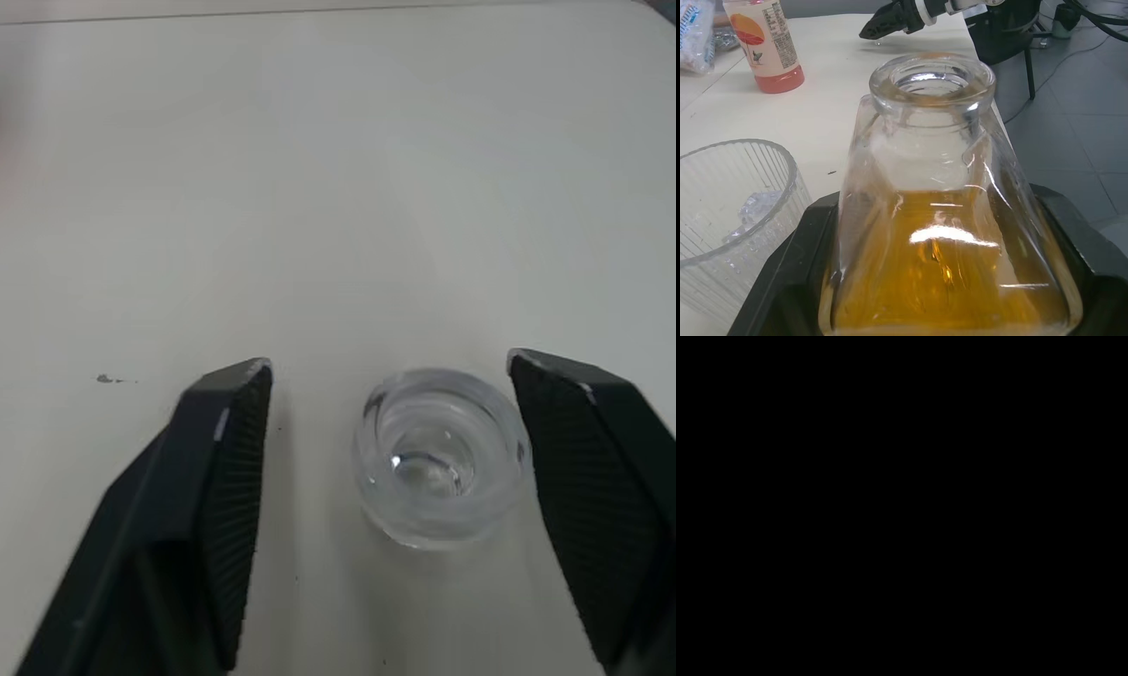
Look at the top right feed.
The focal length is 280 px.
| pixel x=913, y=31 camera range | 0.427 metres. |
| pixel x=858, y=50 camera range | 0.450 metres. |
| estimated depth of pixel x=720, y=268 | 0.098 metres. |
